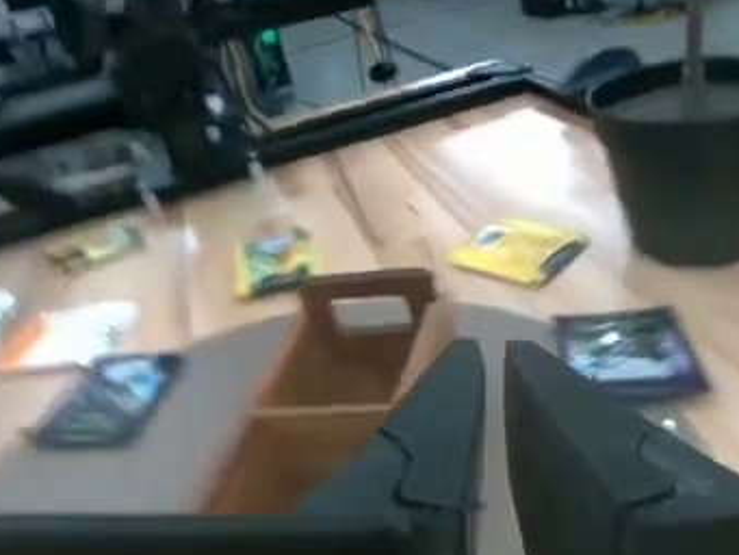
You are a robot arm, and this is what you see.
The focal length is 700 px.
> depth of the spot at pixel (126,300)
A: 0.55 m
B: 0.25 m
A
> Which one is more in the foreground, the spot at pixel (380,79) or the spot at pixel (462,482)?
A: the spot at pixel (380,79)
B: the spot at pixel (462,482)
B
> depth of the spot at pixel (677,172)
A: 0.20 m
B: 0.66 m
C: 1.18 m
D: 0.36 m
D
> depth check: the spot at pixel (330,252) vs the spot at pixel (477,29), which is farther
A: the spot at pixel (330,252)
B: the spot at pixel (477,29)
B
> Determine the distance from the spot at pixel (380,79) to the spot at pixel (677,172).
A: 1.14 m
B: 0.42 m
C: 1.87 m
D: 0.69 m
A
